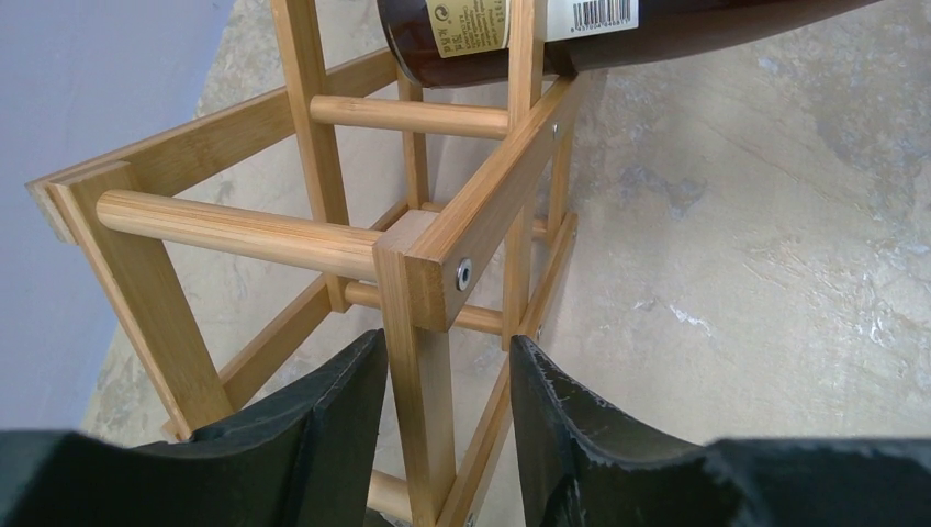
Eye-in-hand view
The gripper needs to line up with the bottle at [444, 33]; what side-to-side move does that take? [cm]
0.4 centimeters to the left
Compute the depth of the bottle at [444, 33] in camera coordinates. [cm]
19.5 centimeters
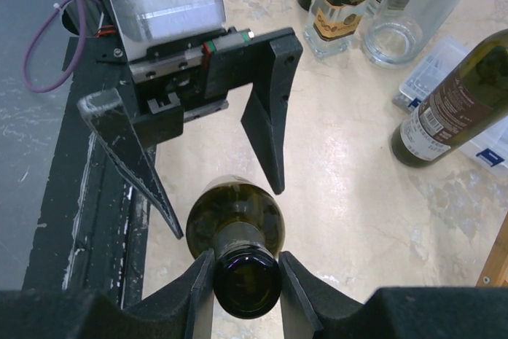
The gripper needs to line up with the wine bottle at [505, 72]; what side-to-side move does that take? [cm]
23.7 centimeters to the right
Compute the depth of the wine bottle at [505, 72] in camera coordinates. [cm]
28.6 centimeters
